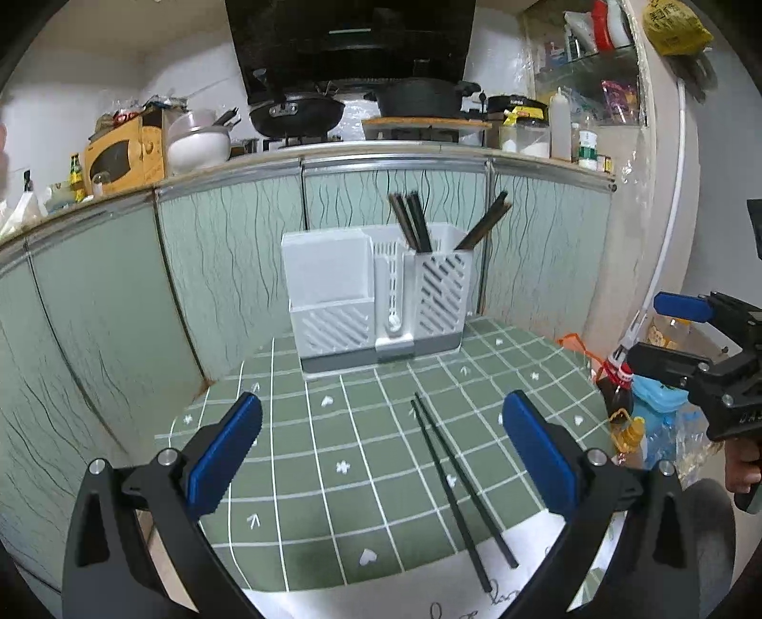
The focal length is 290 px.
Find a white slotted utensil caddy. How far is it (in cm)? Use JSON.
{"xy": [369, 299], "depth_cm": 35.5}
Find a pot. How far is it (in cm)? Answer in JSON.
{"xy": [422, 97], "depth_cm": 70.8}
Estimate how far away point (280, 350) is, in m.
0.45
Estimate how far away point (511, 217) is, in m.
0.66
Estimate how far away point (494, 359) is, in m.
0.42
